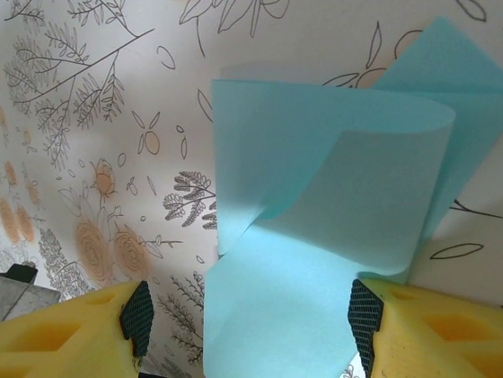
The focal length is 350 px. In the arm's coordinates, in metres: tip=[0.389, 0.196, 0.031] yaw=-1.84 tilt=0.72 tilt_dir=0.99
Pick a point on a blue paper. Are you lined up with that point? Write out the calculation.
Blue paper: at (334, 177)
Going straight down, the gripper lands at: (285, 271)
Offset right in the picture ≈ 0.015 m
Offset up in the picture ≈ 0.031 m
Picture right, in the arm's axes = (cos(yaw), sin(yaw)) = (cos(-1.84), sin(-1.84)) = (-0.266, -0.964)
Picture up, in the arm's axes = (-sin(yaw), cos(yaw)) = (0.964, -0.266)
Move = offset right * picture right + offset up * picture up = 0.015 * (-0.266, -0.964) + 0.031 * (0.964, -0.266) = (0.026, -0.023) m
Goal = tip + move = (0.389, 0.196) + (0.026, -0.023) = (0.415, 0.173) m
Distance to move = sqrt(0.026^2 + (-0.023)^2) = 0.035 m
Lined up (within 0.02 m)? 0.035 >= 0.02, so no
